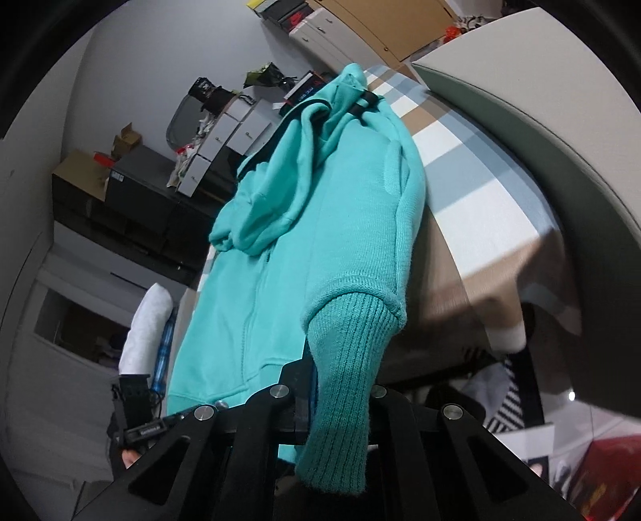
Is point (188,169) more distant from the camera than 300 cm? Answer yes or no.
No.
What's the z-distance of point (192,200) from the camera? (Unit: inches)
66.8 in.
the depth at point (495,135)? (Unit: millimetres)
145 mm.
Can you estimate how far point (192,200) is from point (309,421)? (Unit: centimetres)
205.7 cm.
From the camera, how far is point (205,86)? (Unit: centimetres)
103.2 cm.
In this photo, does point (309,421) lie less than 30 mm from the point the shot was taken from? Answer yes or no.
No.
